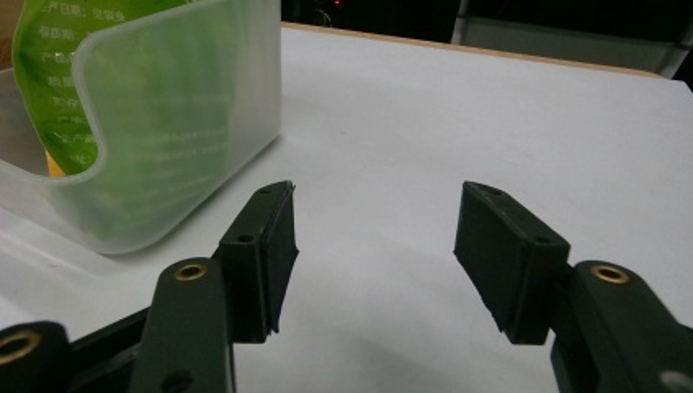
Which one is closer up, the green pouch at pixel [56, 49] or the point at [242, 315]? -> The point at [242, 315].
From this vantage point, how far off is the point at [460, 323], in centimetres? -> 13.4 cm.
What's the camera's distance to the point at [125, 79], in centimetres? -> 11.4 cm.
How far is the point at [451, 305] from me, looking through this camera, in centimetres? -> 14.0 cm.
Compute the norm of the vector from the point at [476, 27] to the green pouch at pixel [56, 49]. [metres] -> 1.618 m.
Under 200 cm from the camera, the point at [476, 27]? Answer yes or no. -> Yes.
